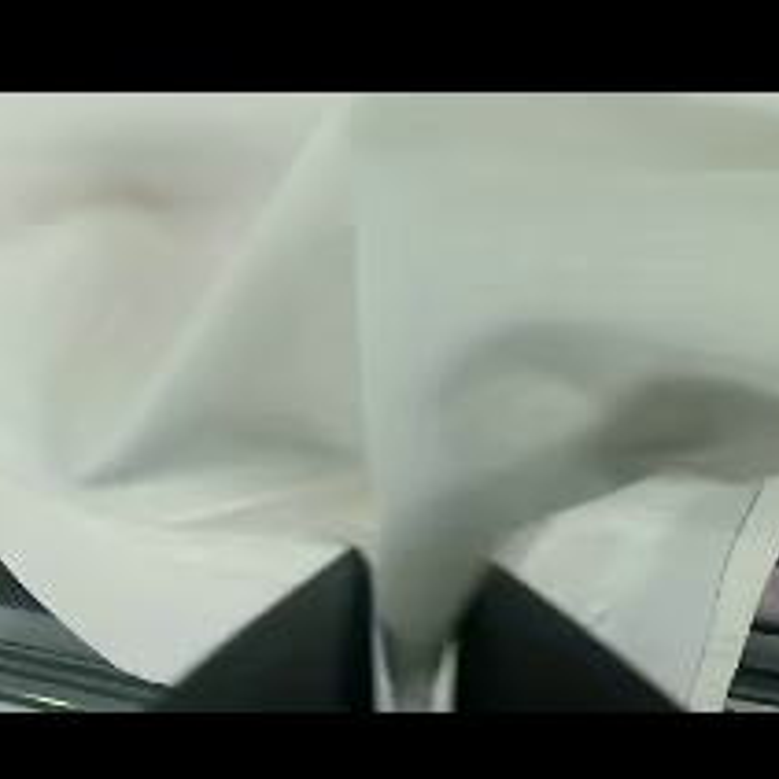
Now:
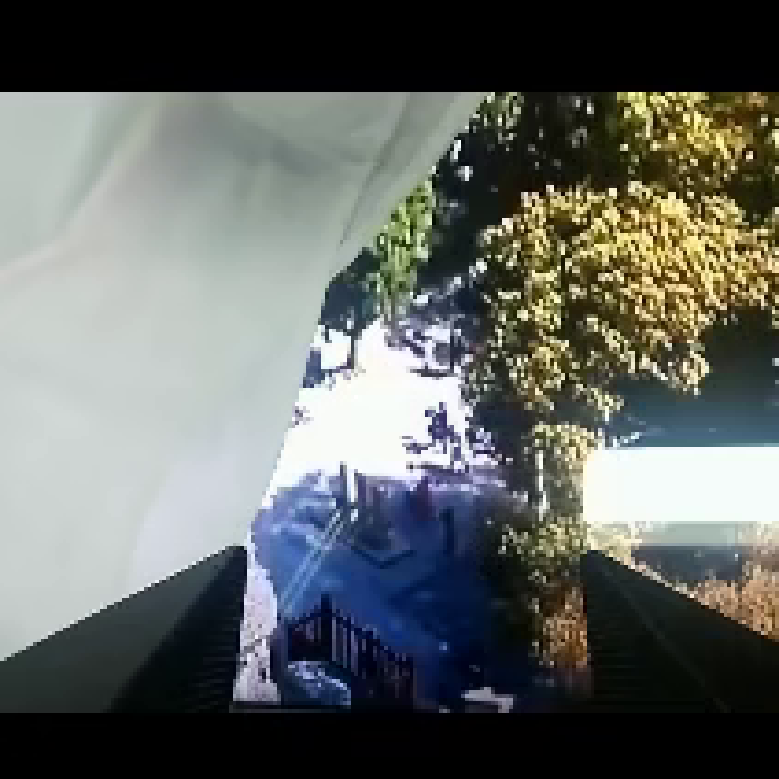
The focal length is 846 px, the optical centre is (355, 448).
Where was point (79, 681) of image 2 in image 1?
on the gripper
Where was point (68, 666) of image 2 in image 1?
on the gripper
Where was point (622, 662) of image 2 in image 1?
on the gripper
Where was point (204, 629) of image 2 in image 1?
on the gripper
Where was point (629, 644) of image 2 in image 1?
on the gripper
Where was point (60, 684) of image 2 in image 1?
on the gripper
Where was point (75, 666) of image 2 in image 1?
on the gripper
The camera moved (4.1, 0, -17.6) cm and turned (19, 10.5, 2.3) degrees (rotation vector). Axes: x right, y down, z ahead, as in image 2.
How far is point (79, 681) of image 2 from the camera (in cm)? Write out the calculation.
Same point in image 1: it moves with the camera, so can't triangulate
Depth by eye ~ 10.8 cm
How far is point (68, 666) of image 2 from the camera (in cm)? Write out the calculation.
Same point in image 1: it moves with the camera, so can't triangulate
Depth by eye ~ 11.1 cm
